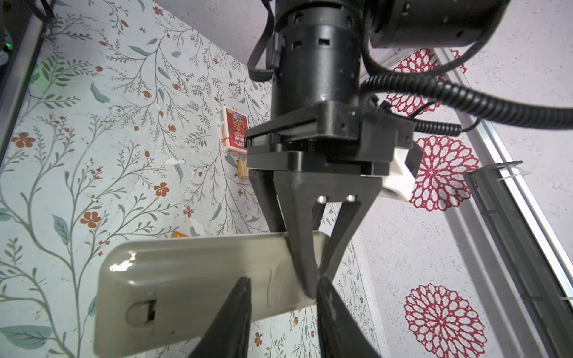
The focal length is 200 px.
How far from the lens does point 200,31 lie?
519 millimetres

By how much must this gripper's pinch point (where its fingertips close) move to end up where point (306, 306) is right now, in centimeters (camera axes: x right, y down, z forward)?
(1.6, 3.3, 4.1)

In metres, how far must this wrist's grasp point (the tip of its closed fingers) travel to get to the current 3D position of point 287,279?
0.035

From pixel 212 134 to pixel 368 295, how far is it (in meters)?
0.632

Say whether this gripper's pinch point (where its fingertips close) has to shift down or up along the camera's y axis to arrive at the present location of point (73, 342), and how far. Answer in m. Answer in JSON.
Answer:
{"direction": "down", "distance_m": 0.091}

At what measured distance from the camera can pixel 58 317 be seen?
0.177 meters

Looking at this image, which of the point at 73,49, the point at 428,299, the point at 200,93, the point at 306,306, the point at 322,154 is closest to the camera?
the point at 322,154

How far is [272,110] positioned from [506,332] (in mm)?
721

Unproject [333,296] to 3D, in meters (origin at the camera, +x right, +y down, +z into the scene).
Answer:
(0.019, 0.045, 0.078)

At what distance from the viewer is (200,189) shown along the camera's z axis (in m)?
0.320

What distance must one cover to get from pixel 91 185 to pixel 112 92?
0.416 feet

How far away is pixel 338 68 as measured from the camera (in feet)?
0.373

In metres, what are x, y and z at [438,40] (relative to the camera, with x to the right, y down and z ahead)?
(0.097, -0.078, 0.125)

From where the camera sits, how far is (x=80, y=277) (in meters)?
0.194

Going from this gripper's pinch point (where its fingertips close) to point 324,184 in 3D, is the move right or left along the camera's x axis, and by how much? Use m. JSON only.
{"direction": "right", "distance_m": 0.024}

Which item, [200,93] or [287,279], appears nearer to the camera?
[287,279]

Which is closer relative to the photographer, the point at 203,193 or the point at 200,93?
the point at 203,193

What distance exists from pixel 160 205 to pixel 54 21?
24.9 cm

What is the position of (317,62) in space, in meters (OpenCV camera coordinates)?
(0.019, -0.059, 0.114)

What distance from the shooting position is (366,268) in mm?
665

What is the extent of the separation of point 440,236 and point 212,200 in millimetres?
612

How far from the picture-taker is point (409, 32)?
0.123 m

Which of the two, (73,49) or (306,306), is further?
(73,49)

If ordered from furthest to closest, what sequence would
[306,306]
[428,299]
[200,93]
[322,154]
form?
[428,299] → [200,93] → [306,306] → [322,154]

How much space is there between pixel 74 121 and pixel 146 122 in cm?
7.5

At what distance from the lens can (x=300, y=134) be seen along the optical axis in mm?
108

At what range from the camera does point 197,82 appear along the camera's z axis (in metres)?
0.391
